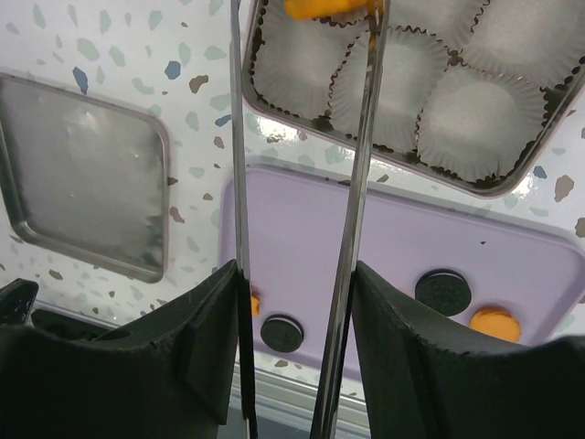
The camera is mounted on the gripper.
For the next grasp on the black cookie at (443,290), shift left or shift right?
I'd say right.
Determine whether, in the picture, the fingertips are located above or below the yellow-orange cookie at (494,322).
The fingertips appear above the yellow-orange cookie at (494,322) in the picture.
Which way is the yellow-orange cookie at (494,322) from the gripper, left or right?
Should be right.
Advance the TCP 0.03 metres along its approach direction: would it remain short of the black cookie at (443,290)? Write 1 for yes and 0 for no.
1
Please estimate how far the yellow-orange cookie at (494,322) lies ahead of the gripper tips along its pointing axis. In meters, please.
0.052 metres more.
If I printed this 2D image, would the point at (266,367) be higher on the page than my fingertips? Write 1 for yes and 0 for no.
0.
